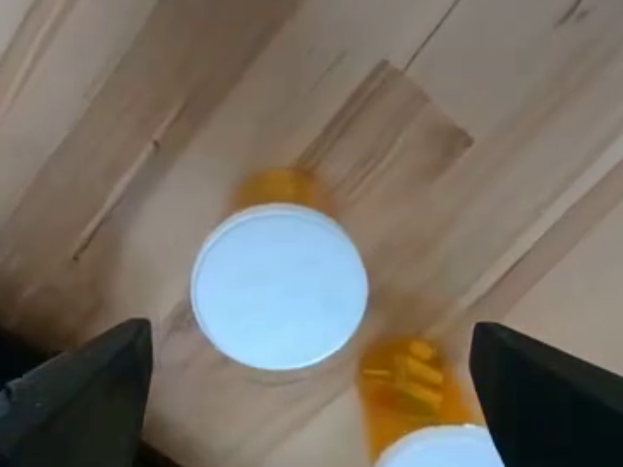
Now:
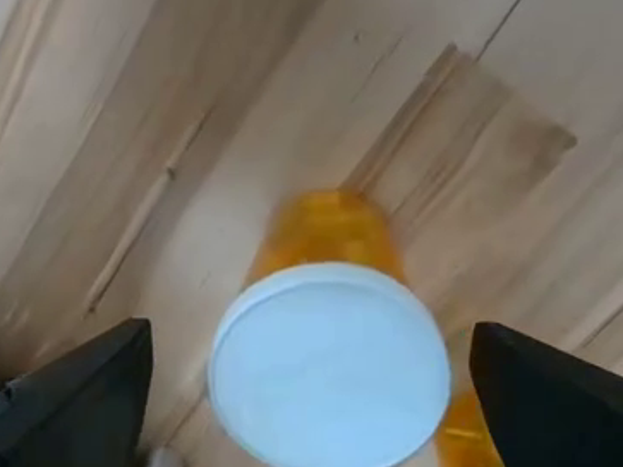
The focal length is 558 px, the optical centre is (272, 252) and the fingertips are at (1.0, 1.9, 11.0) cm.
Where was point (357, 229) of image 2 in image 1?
[303, 198]
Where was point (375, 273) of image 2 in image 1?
[321, 216]
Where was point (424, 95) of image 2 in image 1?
[361, 97]
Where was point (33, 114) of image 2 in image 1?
[46, 82]
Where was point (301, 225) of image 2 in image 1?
[258, 192]
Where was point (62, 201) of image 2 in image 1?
[61, 161]
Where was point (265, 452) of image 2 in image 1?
[228, 354]
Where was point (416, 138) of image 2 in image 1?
[353, 130]
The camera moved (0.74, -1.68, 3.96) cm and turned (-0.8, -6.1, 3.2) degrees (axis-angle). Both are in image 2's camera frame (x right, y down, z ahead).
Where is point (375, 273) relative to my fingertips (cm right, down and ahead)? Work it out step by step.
In image 1: (321, 216)
Lens distortion: small
Corrected for the turn = (321, 216) rotated by (0.8, 6.1, -3.2) degrees = (379, 203)
Shift in y = 203 − 273 = -70 px
Pixels from centre = 203 − 252 = -49 px
Depth = (focal length × move down − pixels from centre × move ahead) / shift = (558 × (-1.68) − (-49) × 3.96) / (-70) = (-937.44 − (-194.04)) / (-70) = -743.4 / (-70) = 10.6 cm
Right of the camera = (x − centre x) × depth / focal length = (375 − 272) × 10.6 / 558 = 2.0 cm
Down from the camera = (y − centre y) × depth / focal length = (273 − 252) × 10.6 / 558 = 0.4 cm
Offset = (right, down, depth) − fingertips = (2.0, 0.4, 10.6) − (1.0, 1.9, 11.0) = (1.0, -1.5, -0.4) cm
Is that point where the fingertips would close? maybe
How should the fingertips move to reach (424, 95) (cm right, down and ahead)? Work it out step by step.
In image 1: (361, 97)
Lens distortion: small
Corrected for the turn = (361, 97) rotated by (0.8, 6.1, -3.2) degrees = (414, 78)
Shift in y = 78 − 95 = -17 px
Pixels from centre = 78 − 252 = -174 px
Depth = (focal length × move down − pixels from centre × move ahead) / shift = (558 × (-1.68) − (-174) × 3.96) / (-17) = (-937.44 − (-689.04)) / (-17) = -248.4 / (-17) = 14.6 cm
Right of the camera = (x − centre x) × depth / focal length = (424 − 272) × 14.6 / 558 = 4.0 cm
Down from the camera = (y − centre y) × depth / focal length = (95 − 252) × 14.6 / 558 = -4.1 cm
Offset = (right, down, depth) − fingertips = (4.0, -4.1, 14.6) − (1.0, 1.9, 11.0) = (3.0, -6.0, 3.6) cm
Is that point where the fingertips would close? no
